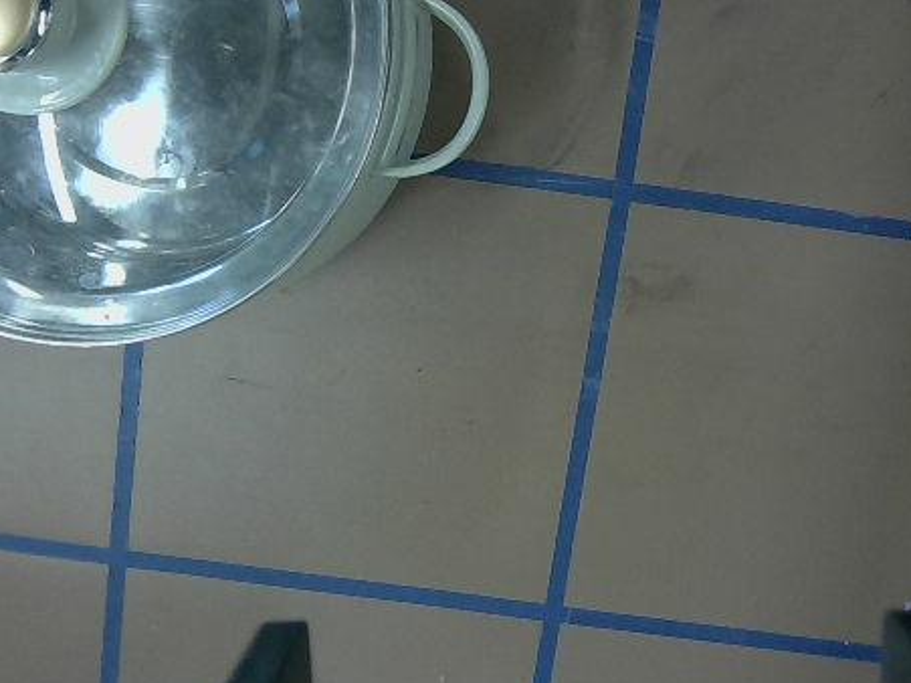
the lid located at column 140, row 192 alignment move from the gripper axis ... Left: 17.0 centimetres / up: 7.7 centimetres.
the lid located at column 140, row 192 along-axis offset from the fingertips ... 23.6 centimetres.
